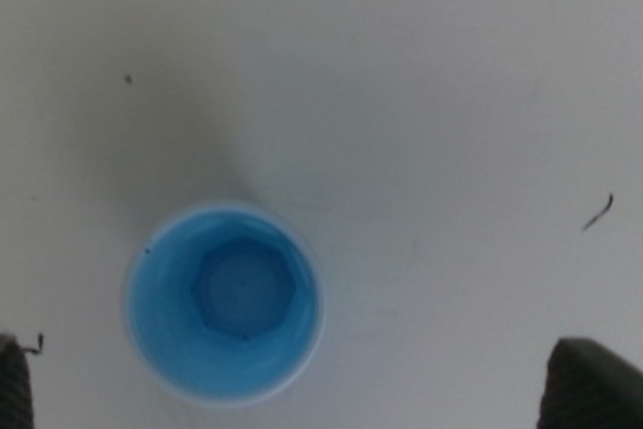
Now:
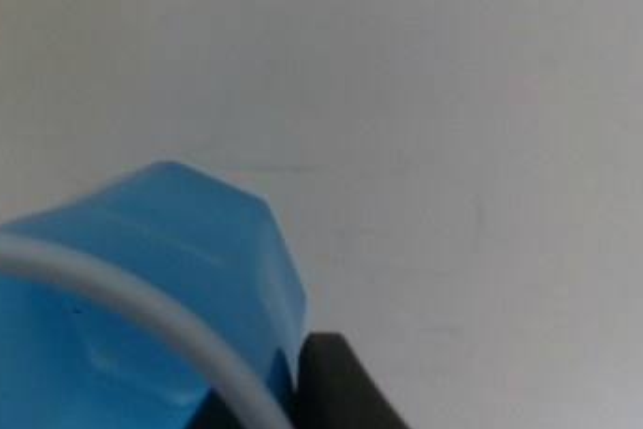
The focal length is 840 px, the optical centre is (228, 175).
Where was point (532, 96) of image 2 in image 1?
[447, 180]
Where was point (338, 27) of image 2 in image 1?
[342, 130]
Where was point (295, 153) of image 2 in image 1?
[311, 197]
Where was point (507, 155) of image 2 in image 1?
[432, 212]
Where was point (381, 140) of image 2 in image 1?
[360, 195]
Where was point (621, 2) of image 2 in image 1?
[497, 134]
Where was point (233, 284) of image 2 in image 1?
[268, 259]
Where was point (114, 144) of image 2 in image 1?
[211, 180]
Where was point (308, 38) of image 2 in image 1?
[325, 134]
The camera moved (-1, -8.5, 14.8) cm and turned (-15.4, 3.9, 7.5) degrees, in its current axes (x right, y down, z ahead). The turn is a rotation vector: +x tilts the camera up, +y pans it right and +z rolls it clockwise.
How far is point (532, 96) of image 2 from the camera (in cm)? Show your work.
Same point in image 1: (447, 180)
Lens distortion: small
With the camera's turn undone = (447, 180) rotated by (15.4, -3.9, -7.5) degrees = (378, -75)
Shift in y = -75 − 96 = -171 px
Pixels from centre = -75 − 175 = -250 px
Depth = (focal length × move down − pixels from centre × move ahead) / shift = (840 × (-8.5) − (-250) × 14.8) / (-171) = (-7140 − (-3700)) / (-171) = -3440 / (-171) = 20.1 cm
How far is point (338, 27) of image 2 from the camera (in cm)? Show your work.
Same point in image 1: (342, 130)
Lens distortion: small
With the camera's turn undone = (342, 130) rotated by (15.4, -3.9, -7.5) degrees = (266, -116)
Shift in y = -116 − 27 = -143 px
Pixels from centre = -116 − 175 = -291 px
Depth = (focal length × move down − pixels from centre × move ahead) / shift = (840 × (-8.5) − (-291) × 14.8) / (-143) = (-7140 − (-4306.8)) / (-143) = -2833.2 / (-143) = 19.8 cm
